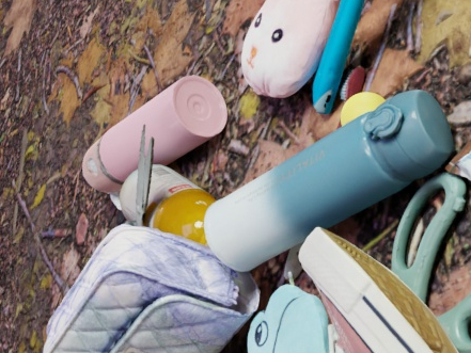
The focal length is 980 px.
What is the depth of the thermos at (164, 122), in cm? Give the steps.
Opposite edges: (84, 179), (220, 92)
Actual size across the line of sight ≈ 16.8 cm
Size in the image = √((220 - 84)² + (179 - 92)²) = 161 px
Depth = focal length · actual size / size in the image = 980 · 16.8 / 161 = 102.3 cm
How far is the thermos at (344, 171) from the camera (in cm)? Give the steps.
Opposite edges: (208, 245), (446, 116)
Actual size across the line of sight ≈ 20.6 cm
Size in the image = √((446 - 208)² + (245 - 116)²) = 271 px
Depth = focal length · actual size / size in the image = 980 · 20.6 / 271 = 74.5 cm
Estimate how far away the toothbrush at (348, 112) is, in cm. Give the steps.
Opposite edges: (364, 68), (294, 282)
Actual size across the line of sight ≈ 18.7 cm
Size in the image = √((364 - 294)² + (282 - 68)²) = 225 px
Depth = focal length · actual size / size in the image = 980 · 18.7 / 225 = 81.4 cm
